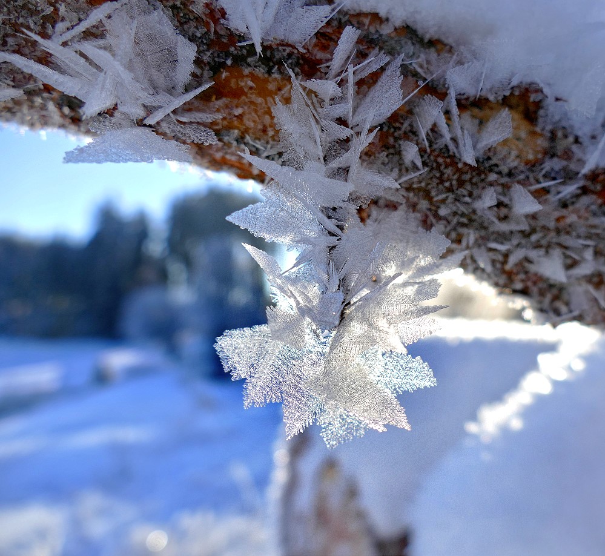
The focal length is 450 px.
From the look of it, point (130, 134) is 6.6 centimetres from the camera.
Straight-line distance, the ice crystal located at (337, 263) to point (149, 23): 4.4 centimetres.
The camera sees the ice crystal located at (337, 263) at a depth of 6.9 centimetres.
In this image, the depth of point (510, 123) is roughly 7.1 centimetres.
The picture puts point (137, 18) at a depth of 6.2 centimetres.
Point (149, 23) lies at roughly 6.3 centimetres from the camera.
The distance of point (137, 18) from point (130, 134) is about 1.6 centimetres.
